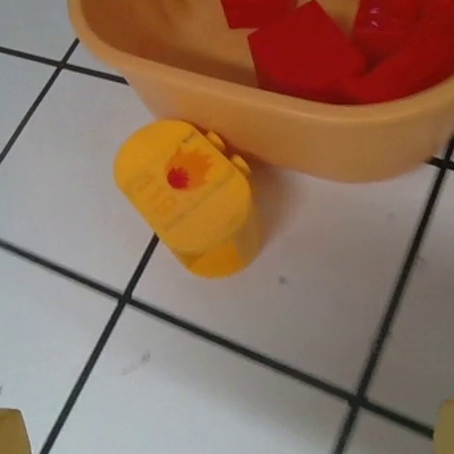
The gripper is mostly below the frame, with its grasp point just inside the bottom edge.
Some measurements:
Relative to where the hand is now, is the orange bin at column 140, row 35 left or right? I'm going with left.
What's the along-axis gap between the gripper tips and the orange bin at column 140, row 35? It's 19.0 centimetres.
